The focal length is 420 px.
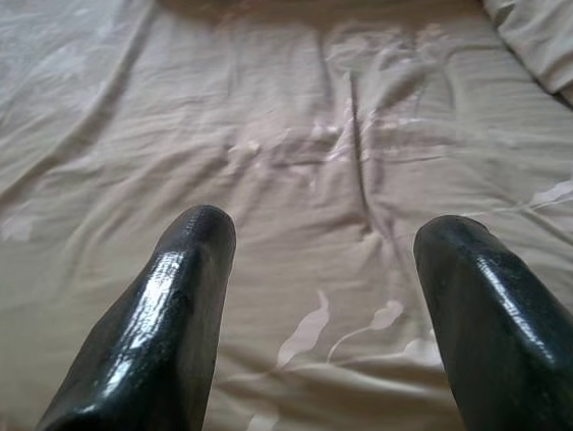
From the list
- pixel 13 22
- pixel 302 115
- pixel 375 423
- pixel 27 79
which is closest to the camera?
pixel 375 423

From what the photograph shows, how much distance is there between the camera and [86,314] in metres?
0.34

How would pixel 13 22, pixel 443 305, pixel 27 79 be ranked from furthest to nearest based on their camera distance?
pixel 13 22 → pixel 27 79 → pixel 443 305

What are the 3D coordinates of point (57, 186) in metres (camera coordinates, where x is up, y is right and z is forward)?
(0.030, -0.241, 0.437)

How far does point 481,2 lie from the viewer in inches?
25.11

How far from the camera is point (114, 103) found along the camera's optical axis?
0.53 metres

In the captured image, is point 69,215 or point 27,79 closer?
point 69,215

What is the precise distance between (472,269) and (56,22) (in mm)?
797

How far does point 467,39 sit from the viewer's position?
0.59m

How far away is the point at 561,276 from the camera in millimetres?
330

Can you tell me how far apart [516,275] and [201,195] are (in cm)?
37.0

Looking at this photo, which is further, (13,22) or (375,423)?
(13,22)

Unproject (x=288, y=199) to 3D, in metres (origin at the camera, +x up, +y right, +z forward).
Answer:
(0.016, 0.003, 0.406)

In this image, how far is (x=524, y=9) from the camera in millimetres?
534

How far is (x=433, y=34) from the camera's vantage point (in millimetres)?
604

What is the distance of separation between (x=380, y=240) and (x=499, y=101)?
273mm

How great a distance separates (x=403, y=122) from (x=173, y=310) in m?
0.46

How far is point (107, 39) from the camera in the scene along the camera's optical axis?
631 mm

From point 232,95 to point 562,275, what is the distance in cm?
40.9

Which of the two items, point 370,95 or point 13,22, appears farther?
point 13,22

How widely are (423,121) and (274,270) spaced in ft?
0.86

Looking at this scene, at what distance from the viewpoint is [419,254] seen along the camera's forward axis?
103mm

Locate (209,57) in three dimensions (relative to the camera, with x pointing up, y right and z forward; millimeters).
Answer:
(226, -110, 588)
